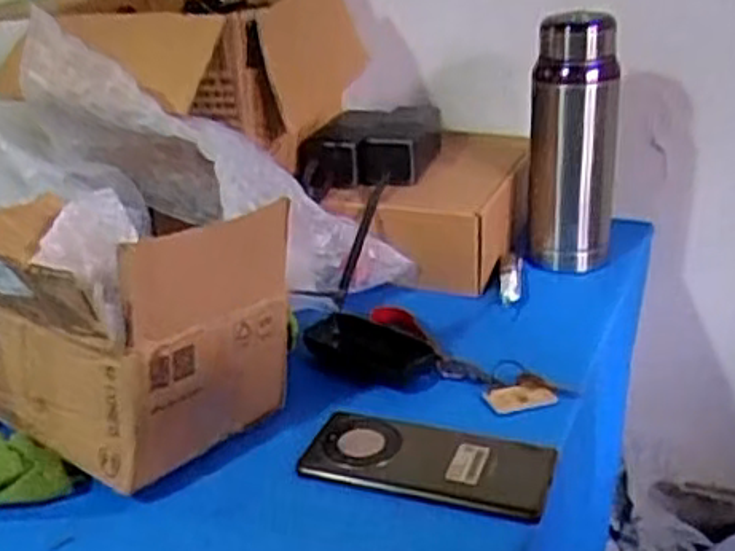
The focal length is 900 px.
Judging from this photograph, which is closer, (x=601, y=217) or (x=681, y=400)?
(x=601, y=217)

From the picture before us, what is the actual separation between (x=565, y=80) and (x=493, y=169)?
0.144m

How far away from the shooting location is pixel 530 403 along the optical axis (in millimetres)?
669

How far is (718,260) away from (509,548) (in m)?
0.526

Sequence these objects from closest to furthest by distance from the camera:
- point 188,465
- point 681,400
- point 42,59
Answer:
point 188,465, point 42,59, point 681,400

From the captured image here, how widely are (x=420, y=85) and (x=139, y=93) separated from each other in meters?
0.492

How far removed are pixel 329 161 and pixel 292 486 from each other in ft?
1.200

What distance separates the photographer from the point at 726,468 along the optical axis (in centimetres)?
106.6

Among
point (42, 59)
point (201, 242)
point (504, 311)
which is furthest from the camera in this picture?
point (504, 311)

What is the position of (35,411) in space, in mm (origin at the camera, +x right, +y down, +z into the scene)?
(-228, 94, 609)

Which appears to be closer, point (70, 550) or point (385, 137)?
point (70, 550)

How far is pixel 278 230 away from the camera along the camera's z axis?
60.5cm

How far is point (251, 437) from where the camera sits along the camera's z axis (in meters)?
0.638

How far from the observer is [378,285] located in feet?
2.681

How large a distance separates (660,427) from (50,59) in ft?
2.496

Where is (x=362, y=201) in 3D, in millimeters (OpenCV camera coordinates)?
(-5, -71, 861)

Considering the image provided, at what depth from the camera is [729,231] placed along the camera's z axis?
3.048 feet

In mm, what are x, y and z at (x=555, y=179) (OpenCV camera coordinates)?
(190, -97, 919)

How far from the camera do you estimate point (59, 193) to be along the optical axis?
0.823m

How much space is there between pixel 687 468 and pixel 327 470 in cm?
62.7

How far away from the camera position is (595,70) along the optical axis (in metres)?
0.791

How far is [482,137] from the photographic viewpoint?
0.971 metres

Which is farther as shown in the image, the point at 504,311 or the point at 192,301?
the point at 504,311
